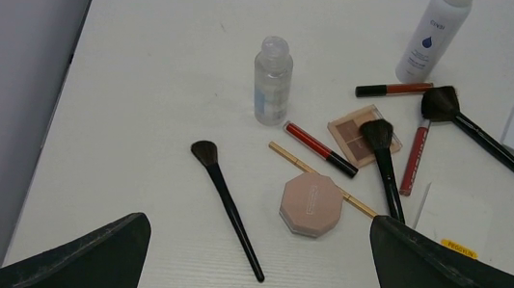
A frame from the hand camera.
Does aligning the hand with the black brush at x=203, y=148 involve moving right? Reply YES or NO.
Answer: NO
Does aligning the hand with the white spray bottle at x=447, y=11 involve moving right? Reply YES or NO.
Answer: YES
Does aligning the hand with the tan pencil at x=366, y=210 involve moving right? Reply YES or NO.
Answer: YES
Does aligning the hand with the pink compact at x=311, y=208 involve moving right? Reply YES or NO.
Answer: YES
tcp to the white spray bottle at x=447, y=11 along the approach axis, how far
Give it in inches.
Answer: 11.8 in from the fingertips.
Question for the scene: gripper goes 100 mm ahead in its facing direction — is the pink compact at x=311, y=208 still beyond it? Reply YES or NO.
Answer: YES
